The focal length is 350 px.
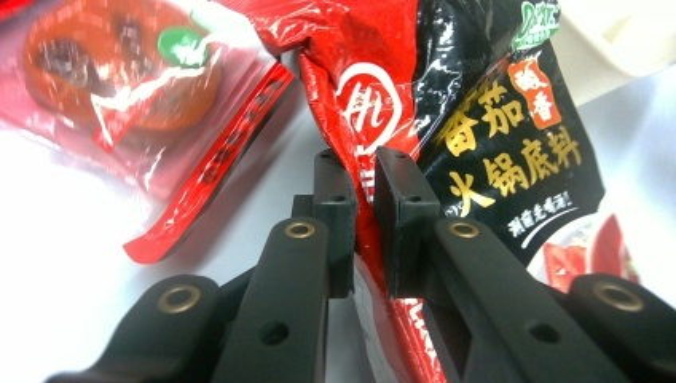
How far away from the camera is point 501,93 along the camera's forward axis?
0.142 meters

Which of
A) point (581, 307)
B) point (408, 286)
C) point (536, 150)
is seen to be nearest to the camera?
point (581, 307)

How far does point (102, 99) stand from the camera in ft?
0.356

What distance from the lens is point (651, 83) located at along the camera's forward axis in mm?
275

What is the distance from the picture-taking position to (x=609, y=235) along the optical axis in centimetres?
14.3

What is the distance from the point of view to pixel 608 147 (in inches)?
9.04

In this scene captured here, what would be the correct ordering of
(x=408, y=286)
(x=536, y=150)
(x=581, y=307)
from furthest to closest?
1. (x=536, y=150)
2. (x=408, y=286)
3. (x=581, y=307)

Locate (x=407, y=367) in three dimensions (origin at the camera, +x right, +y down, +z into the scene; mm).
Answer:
(20, 50, 98)

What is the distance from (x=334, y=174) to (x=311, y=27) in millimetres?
42

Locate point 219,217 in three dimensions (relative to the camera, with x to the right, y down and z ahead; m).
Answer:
(-0.044, 0.010, 0.131)

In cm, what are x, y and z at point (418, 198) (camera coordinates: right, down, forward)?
(1.9, 0.2, 8.0)

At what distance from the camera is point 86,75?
0.109 meters

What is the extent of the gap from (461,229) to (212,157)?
86 millimetres

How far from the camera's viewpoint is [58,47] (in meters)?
0.110

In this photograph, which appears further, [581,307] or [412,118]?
[412,118]

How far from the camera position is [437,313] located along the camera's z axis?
7.3 cm

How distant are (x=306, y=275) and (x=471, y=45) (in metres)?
0.093

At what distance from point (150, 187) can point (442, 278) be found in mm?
94

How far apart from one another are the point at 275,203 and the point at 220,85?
1.95 inches

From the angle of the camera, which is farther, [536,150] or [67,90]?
[536,150]

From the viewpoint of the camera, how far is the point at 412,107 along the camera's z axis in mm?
108

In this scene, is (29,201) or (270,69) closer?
(29,201)

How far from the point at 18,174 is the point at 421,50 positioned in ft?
0.450
